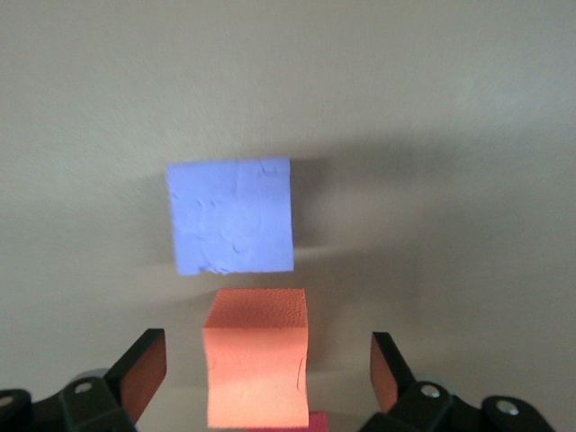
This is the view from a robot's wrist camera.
For the fingertips to be even with the purple-blue cube at (232,217), the arm must advance 2.1 cm.
To line up with the purple-blue cube at (232,217), the gripper must shift left.
The horizontal and vertical correction to target the orange block at (256,369) is 0.8 cm left and 2.3 cm down.
